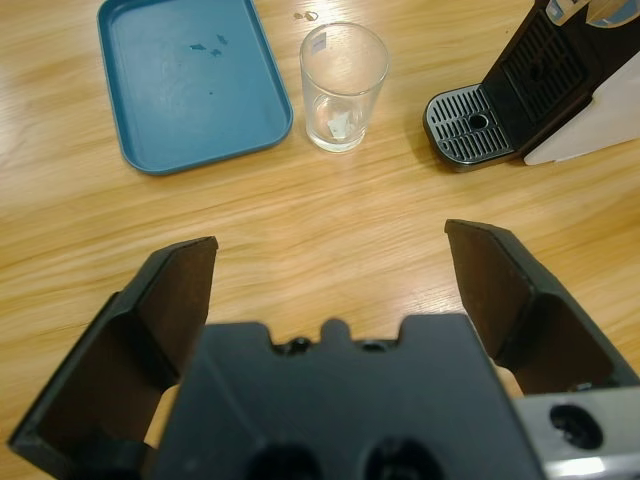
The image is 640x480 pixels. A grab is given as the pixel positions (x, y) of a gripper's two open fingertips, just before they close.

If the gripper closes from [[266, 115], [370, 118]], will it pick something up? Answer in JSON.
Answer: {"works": false, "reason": "finger_hits_object"}

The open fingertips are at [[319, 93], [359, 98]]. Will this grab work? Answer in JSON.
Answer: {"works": false, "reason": "too_narrow"}

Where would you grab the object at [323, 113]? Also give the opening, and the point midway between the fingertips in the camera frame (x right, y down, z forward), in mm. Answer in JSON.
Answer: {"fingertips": [[290, 77], [390, 93]], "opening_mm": 90, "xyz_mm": [13, -154, 263]}

